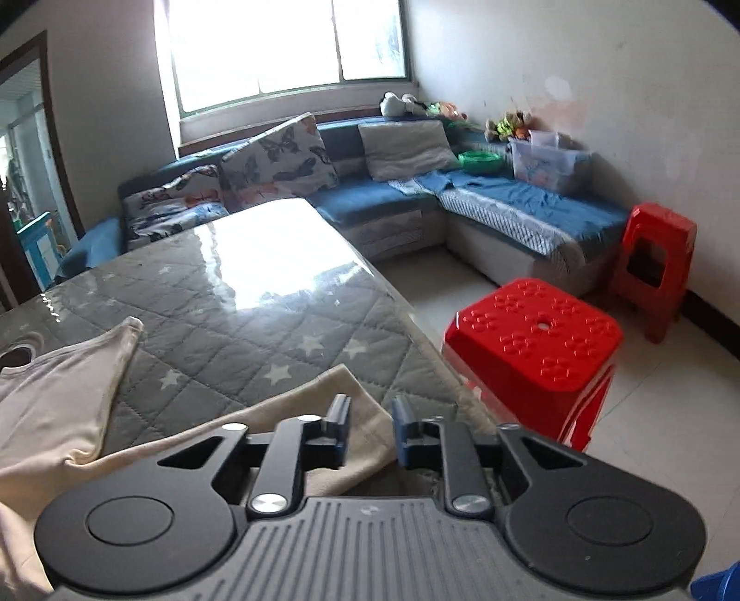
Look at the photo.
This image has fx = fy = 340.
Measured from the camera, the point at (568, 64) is 121 cm away.
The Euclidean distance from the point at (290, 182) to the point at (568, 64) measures 173 cm.
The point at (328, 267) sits 37 cm from the camera.
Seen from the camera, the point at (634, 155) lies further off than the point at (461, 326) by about 55 cm.
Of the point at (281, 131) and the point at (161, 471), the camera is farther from the point at (281, 131).
